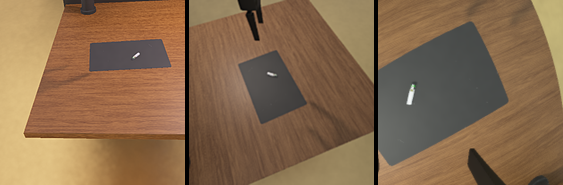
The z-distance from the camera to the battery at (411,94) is 14.2 inches.
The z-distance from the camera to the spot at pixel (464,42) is 15.5 inches.
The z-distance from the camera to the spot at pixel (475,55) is 15.9 inches.
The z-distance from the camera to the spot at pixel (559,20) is 56.1 inches.
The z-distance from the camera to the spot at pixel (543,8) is 53.5 inches.
